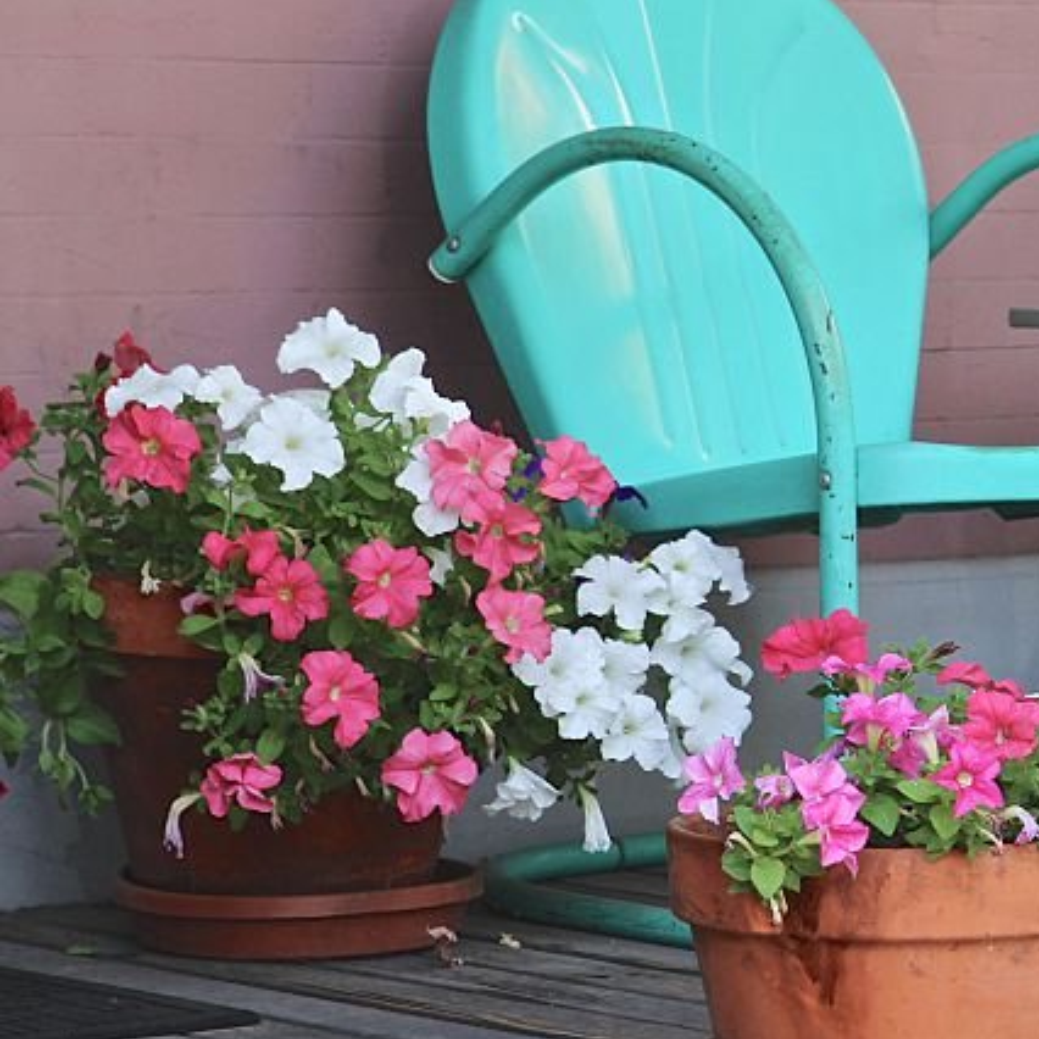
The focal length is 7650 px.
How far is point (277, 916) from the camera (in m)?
6.68
